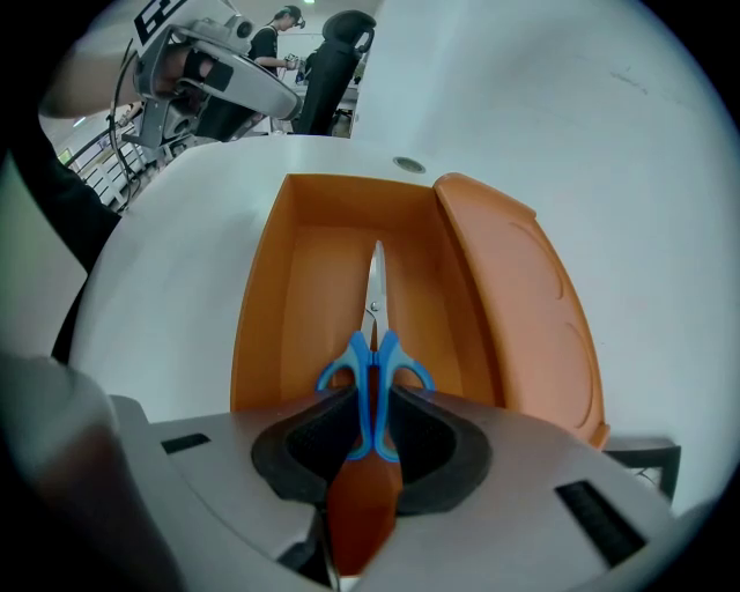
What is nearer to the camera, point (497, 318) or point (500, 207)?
point (497, 318)

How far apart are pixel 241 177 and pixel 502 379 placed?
0.387 m

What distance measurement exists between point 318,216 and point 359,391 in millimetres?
157

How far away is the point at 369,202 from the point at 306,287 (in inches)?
3.75

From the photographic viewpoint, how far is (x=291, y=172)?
0.744 ft

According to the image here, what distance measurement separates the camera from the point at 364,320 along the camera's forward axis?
0.129 meters

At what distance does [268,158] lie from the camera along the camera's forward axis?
0.783 ft

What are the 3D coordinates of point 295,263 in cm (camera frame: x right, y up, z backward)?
(-6.9, 3.1, -15.2)

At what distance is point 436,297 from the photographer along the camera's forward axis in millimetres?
159

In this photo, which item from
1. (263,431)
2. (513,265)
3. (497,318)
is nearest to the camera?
(263,431)

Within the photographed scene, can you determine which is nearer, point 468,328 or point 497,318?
point 497,318

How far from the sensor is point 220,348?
0.368ft

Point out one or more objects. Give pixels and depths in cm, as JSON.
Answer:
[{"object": "open orange container", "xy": [260, 313], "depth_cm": 9.1}]

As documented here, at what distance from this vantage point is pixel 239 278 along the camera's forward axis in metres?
0.140

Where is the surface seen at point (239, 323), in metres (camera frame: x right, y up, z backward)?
(-0.062, -0.013, -0.071)

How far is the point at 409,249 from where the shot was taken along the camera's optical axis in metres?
0.178

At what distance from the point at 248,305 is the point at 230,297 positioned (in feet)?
0.273

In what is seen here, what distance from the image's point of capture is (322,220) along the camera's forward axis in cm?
16.3
